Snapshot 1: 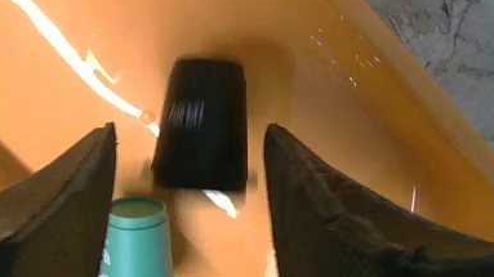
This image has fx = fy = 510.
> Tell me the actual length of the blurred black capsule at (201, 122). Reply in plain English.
Looks like 4.5 centimetres.
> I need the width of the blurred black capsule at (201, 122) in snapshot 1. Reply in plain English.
Roughly 2.9 centimetres.
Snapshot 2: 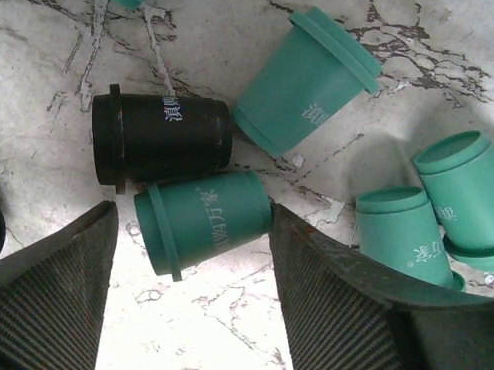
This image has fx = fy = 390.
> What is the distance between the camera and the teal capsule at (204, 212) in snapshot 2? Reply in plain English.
Roughly 12.7 centimetres from the viewpoint.
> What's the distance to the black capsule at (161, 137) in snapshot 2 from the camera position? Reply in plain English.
The depth is 11.9 centimetres.
